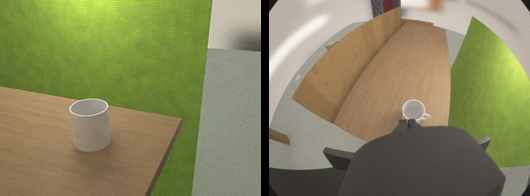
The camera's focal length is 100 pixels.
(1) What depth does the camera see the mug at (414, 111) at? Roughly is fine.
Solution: 476mm
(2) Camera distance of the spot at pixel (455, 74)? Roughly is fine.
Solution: 1370mm
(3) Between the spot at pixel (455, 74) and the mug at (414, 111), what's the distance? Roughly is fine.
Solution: 1304mm
